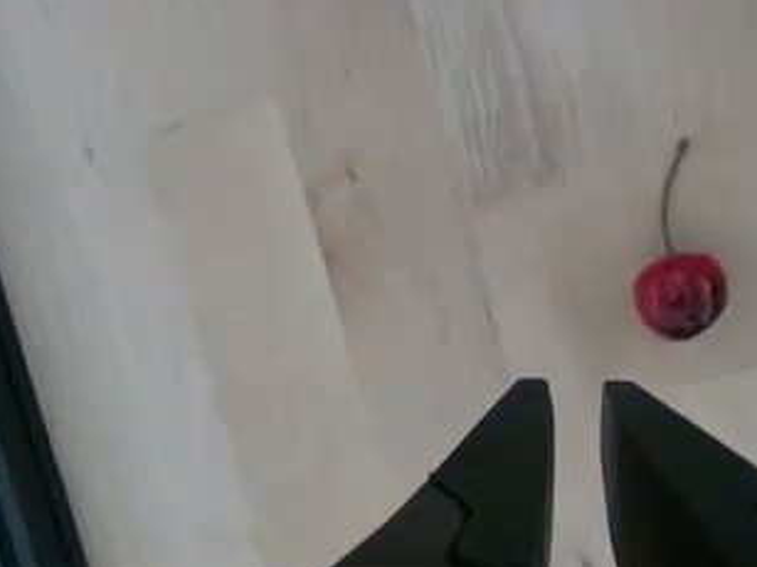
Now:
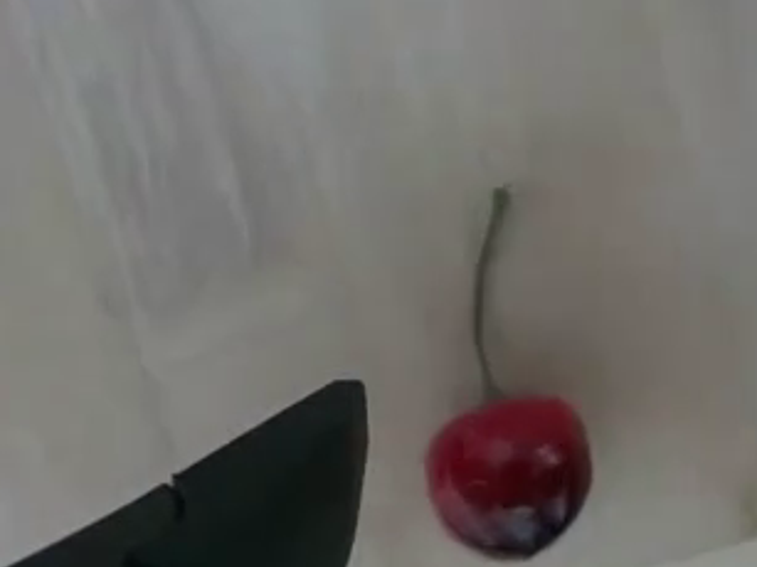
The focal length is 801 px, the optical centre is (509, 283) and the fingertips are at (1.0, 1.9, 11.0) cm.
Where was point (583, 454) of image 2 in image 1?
[722, 285]
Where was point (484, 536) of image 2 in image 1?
[663, 323]
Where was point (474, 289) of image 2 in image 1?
[663, 194]
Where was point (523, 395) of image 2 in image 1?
[686, 258]
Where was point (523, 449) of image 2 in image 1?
[688, 280]
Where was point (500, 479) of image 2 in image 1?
[675, 293]
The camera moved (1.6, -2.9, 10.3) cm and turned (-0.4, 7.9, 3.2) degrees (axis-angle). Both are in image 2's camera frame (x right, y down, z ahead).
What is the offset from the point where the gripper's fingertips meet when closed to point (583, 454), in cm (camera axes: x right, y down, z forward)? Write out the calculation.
In image 1: (722, 285)
Lens distortion: small
With the camera's turn undone = (722, 285) rotated by (0.4, -7.9, -3.2) degrees = (607, 271)
Shift in y = 271 - 454 = -183 px
Pixels from centre = 271 - 283 = -12 px
Depth = (focal length * move down - pixels from centre * move ahead) / shift = (801 * (-2.9) - (-12) * 10.3) / (-183) = (-2322.9 - (-123.6)) / (-183) = -2199.3 / (-183) = 12.0 cm
Right of the camera = (x - centre x) * depth / focal length = (583 - 509) * 12.0 / 801 = 1.1 cm
Down from the camera = (y - centre y) * depth / focal length = (454 - 283) * 12.0 / 801 = 2.6 cm
Offset = (right, down, depth) - fingertips = (1.1, 2.6, 12.0) - (1.0, 1.9, 11.0) = (0.1, 0.7, 1.0) cm
Would closing now pinch that exact spot? maybe
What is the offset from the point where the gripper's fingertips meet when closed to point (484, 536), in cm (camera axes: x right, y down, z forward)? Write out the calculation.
In image 1: (663, 323)
Lens distortion: small
With the camera's turn undone = (663, 323) rotated by (0.4, -7.9, -3.2) degrees = (553, 311)
Shift in y = 311 - 536 = -225 px
Pixels from centre = 311 - 283 = 28 px
Depth = (focal length * move down - pixels from centre * move ahead) / shift = (801 * (-2.9) - 28 * 10.3) / (-225) = (-2322.9 - 288.4) / (-225) = -2611.3 / (-225) = 11.6 cm
Right of the camera = (x - centre x) * depth / focal length = (484 - 509) * 11.6 / 801 = -0.4 cm
Down from the camera = (y - centre y) * depth / focal length = (536 - 283) * 11.6 / 801 = 3.7 cm
Offset = (right, down, depth) - fingertips = (-0.4, 3.7, 11.6) - (1.0, 1.9, 11.0) = (-1.4, 1.8, 0.6) cm
Would closing now pinch that exact spot? no
